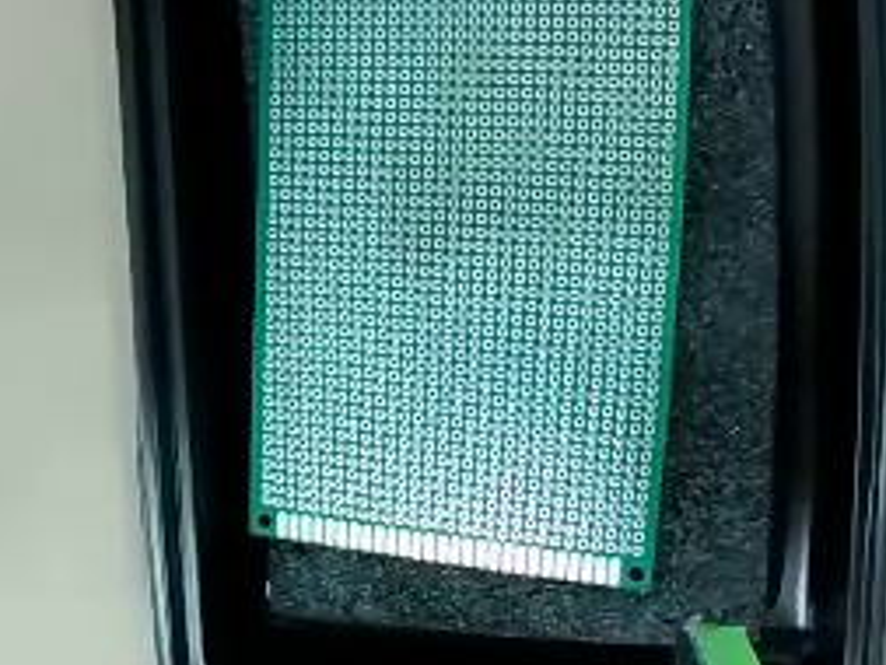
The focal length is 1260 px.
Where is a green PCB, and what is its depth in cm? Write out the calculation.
Pixel: (474, 82)
Endpoints: (260, 244), (677, 254)
Size in pixels = √((677 − 260)² + (254 − 244)²) = 417 px
Physical size ≈ 7.9 cm
Distance from the camera = focal length × physical size ÷ size in pixels = 1260 × 7.9 ÷ 417 = 23.9 cm
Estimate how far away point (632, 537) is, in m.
0.231
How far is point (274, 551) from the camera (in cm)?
25.4
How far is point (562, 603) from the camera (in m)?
0.238
